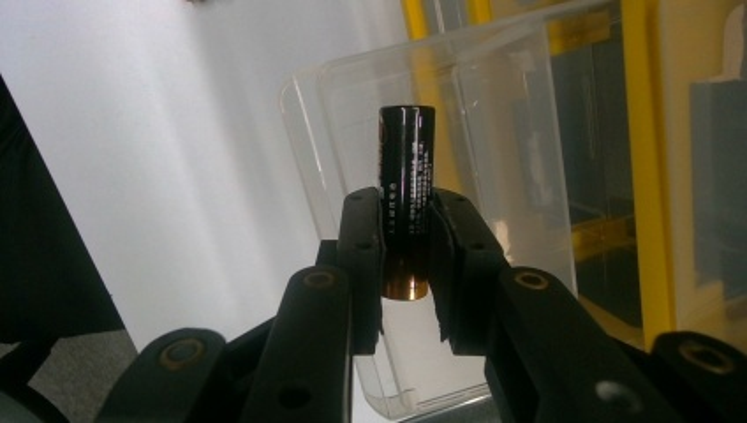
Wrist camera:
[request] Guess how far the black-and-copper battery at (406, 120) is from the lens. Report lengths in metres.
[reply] 0.099
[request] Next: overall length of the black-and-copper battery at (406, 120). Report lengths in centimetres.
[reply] 5.3
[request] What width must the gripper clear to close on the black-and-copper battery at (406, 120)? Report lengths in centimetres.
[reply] 1.3
